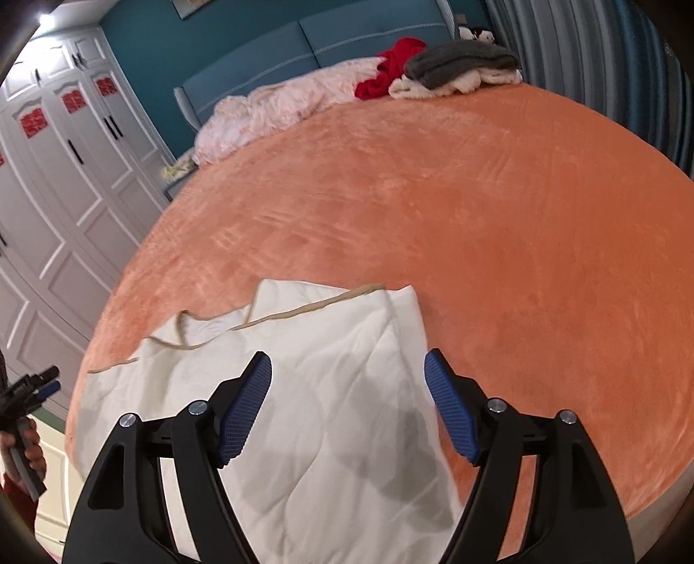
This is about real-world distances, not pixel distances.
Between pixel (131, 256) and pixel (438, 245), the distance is 177 cm.
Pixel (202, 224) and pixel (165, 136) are 179 cm apart.
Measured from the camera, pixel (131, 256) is 128 cm away.
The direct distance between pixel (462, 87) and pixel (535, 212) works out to 75 cm.
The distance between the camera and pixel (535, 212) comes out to 28 cm.
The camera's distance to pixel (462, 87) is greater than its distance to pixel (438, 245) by 39 cm.
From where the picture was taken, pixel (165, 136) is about 159 cm away.
